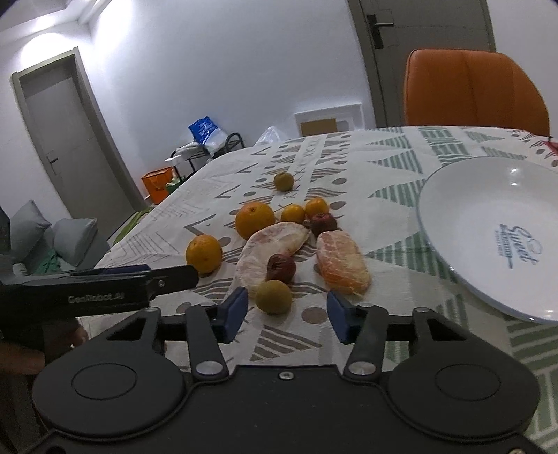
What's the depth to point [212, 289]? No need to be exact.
about 9 in
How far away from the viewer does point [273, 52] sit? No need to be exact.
about 55 in
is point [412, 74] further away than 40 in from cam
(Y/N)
N
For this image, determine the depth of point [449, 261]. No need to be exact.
about 6 in
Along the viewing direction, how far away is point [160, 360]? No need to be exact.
about 2 in
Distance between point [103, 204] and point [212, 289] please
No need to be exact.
about 103 in
